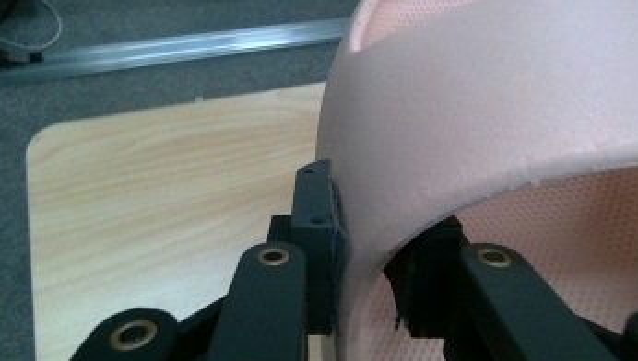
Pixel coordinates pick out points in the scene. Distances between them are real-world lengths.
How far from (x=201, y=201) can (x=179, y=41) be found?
102.4 cm

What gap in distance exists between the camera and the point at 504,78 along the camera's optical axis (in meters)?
0.073

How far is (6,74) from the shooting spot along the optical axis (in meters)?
1.056

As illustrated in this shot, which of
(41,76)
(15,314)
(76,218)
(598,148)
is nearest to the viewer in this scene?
(598,148)

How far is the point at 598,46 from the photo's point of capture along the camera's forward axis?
6.9cm

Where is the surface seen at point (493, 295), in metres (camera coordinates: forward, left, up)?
(0.064, -0.028, -0.019)

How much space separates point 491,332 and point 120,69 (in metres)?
1.257

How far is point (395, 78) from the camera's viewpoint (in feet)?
0.286

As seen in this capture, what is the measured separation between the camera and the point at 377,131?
87 millimetres

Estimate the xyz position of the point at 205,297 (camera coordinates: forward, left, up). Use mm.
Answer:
(284, 81, -84)

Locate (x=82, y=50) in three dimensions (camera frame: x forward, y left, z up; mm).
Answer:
(1125, 667, 366)

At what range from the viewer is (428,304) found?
3.23 inches

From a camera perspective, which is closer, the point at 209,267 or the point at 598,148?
the point at 598,148

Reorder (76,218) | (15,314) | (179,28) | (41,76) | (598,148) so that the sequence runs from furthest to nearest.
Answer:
(179,28) > (41,76) > (15,314) > (76,218) > (598,148)

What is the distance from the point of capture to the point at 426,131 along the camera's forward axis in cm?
7.8

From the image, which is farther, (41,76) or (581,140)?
(41,76)

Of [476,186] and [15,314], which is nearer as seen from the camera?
[476,186]

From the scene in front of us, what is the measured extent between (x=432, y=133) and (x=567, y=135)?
0.022 meters

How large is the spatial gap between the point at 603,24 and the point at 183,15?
1.350m

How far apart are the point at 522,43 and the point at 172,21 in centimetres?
133.1

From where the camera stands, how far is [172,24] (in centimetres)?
121.7

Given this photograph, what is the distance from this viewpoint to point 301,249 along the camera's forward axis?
0.250ft

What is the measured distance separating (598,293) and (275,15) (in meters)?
1.314
